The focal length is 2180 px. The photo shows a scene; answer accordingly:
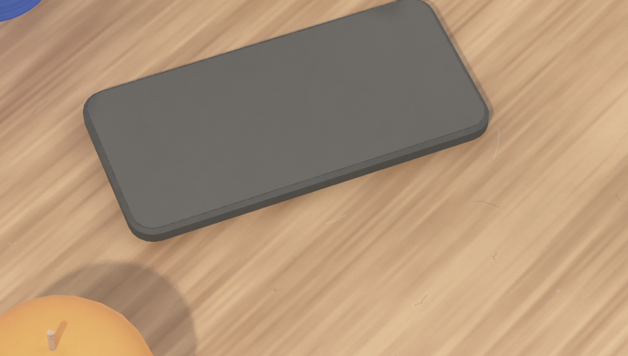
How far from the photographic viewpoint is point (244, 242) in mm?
839

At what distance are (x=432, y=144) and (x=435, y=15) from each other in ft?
0.21

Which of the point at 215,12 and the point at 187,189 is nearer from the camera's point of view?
the point at 187,189

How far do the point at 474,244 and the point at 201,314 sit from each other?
0.358 feet

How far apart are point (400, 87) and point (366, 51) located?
2.2 cm

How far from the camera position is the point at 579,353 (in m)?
0.81

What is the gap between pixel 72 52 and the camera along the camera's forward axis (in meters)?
0.89

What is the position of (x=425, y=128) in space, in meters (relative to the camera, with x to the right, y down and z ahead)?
(0.044, -0.019, 0.861)

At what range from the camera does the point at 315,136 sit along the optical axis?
0.86 m

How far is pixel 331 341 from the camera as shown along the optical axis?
2.672 feet

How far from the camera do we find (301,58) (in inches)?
34.67

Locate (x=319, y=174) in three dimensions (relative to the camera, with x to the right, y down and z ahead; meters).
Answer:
(0.002, -0.001, 0.848)

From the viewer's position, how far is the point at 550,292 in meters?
0.83

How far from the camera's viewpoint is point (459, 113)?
0.87 m

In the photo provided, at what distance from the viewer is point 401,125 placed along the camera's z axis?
0.86 m

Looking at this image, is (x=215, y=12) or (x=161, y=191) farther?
(x=215, y=12)

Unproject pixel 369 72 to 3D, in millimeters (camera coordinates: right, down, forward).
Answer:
(22, -42, 877)

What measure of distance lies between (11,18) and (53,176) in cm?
8.2

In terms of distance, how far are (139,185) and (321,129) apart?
76 millimetres

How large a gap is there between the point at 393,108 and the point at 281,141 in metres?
0.05
